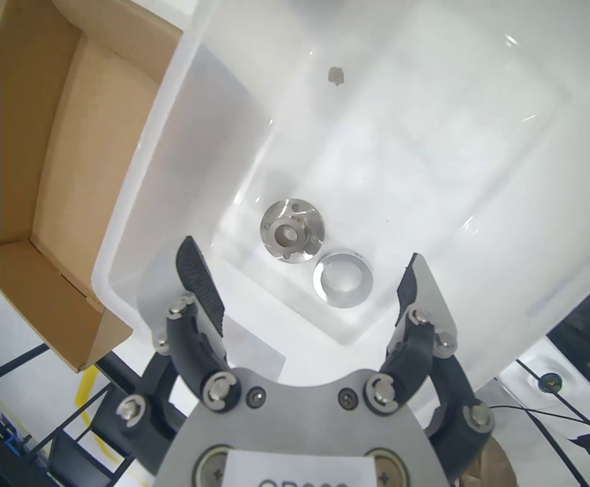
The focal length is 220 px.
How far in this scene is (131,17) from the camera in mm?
122

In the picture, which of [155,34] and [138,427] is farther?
[155,34]

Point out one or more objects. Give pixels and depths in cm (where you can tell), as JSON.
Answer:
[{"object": "flange", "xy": [315, 229], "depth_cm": 17.9}, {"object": "ring", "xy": [342, 300]}]

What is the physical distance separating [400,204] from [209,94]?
5.97 inches

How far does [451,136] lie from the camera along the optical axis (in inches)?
6.00

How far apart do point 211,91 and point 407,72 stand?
0.135m

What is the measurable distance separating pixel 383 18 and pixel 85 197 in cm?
33.1

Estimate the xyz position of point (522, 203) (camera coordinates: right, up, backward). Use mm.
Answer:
(171, 31, -151)

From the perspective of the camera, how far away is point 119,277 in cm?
13.4

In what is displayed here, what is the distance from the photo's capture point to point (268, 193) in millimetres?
194

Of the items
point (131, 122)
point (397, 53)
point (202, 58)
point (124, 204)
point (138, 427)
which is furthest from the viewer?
point (131, 122)

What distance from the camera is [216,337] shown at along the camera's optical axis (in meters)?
0.089

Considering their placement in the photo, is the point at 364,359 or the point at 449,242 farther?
the point at 364,359

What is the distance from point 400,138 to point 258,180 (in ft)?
0.383

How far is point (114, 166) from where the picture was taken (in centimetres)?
22.1

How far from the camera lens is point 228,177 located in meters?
0.185

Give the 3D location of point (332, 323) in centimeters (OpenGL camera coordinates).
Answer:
(4.1, -7.6, -21.4)

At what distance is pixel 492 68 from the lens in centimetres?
13.3
